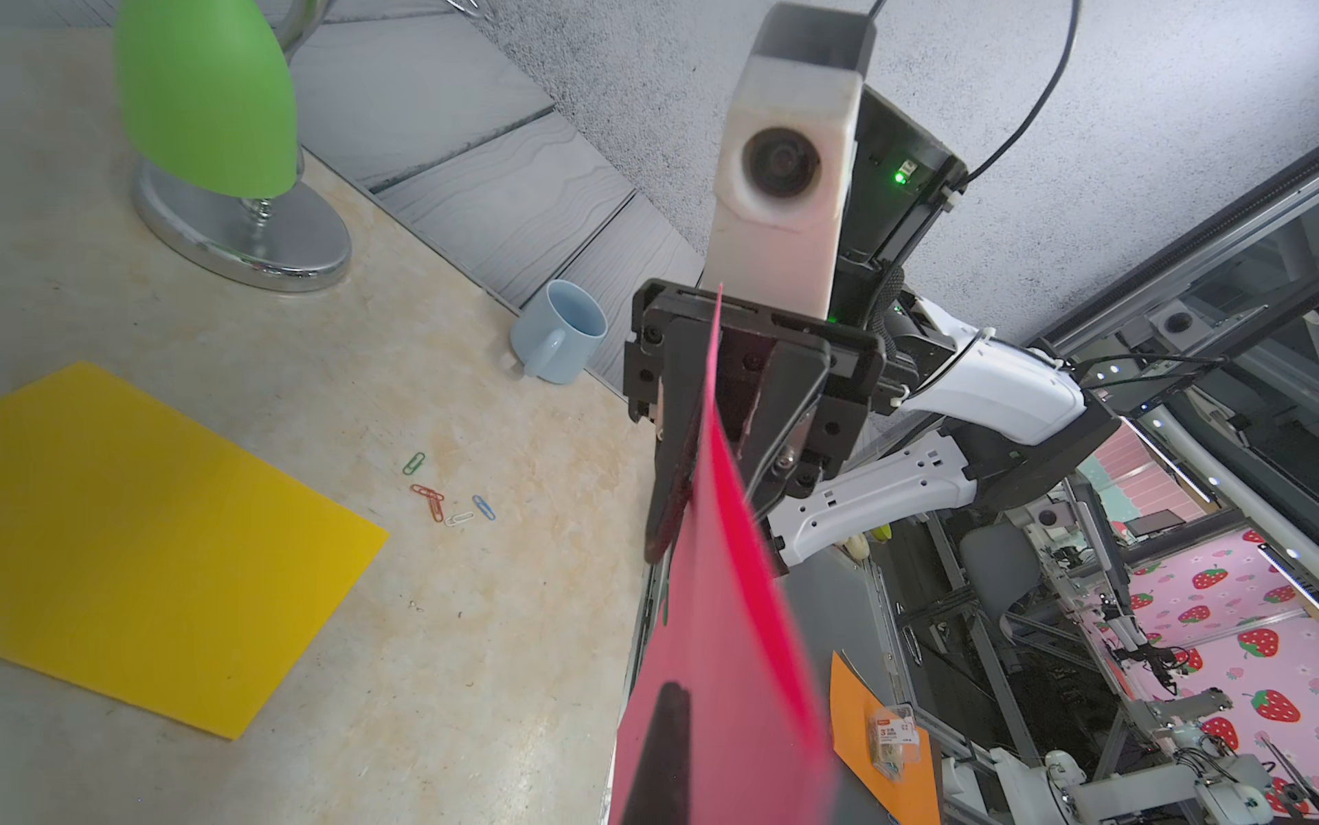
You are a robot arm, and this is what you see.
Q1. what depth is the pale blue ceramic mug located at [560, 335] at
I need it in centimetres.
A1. 54.3 centimetres

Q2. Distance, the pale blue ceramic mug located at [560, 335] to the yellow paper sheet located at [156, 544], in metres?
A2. 0.363 metres

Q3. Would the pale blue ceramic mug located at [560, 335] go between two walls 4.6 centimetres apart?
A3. No

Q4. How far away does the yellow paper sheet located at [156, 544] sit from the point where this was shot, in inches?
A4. 10.9 inches

